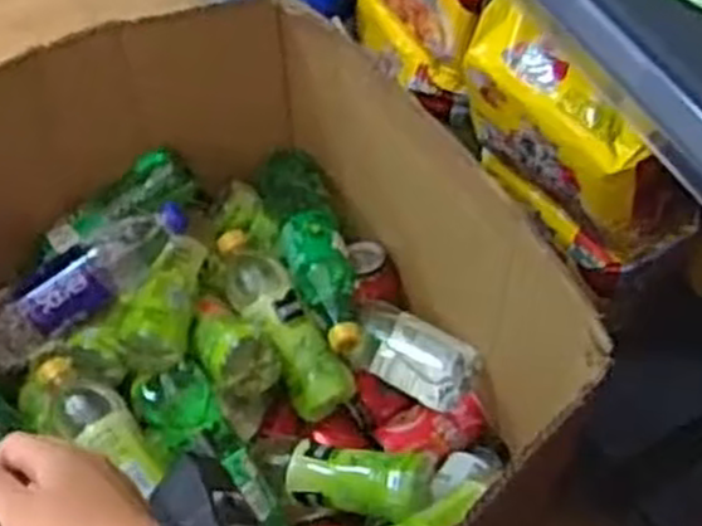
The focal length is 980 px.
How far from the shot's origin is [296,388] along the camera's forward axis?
95.2 centimetres

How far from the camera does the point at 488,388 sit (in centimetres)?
97.9

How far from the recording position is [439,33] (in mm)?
958

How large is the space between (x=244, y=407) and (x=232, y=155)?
293 millimetres

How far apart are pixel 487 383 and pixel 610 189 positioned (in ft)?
0.89

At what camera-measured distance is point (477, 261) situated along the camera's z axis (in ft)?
2.95

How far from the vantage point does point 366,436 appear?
1009 mm

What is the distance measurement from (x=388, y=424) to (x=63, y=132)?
0.43 m

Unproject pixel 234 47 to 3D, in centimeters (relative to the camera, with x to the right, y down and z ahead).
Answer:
(-11.0, -20.7, 95.0)

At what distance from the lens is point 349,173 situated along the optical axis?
1061 millimetres

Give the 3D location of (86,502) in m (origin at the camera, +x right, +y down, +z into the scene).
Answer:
(-0.125, 0.114, 0.477)

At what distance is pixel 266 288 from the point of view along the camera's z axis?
3.306 ft

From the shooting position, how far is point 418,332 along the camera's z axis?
1.03 m

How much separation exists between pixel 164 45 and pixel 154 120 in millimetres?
98

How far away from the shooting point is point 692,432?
0.93 meters

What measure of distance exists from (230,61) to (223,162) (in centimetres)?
14.6

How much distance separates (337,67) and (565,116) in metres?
0.24

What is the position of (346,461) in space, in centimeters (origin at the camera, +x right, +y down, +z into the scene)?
(-0.3, 18.7, 93.3)
